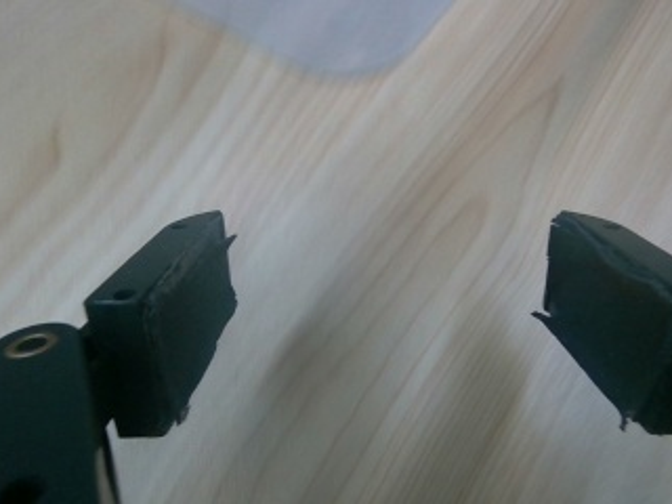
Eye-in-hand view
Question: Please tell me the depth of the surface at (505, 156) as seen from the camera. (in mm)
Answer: 138 mm

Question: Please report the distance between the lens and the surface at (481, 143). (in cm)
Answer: 14.0 cm

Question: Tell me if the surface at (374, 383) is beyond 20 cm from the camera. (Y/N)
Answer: N

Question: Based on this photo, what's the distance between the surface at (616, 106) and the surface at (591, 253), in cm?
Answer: 8.6 cm

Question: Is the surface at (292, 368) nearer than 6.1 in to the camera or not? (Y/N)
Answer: Y

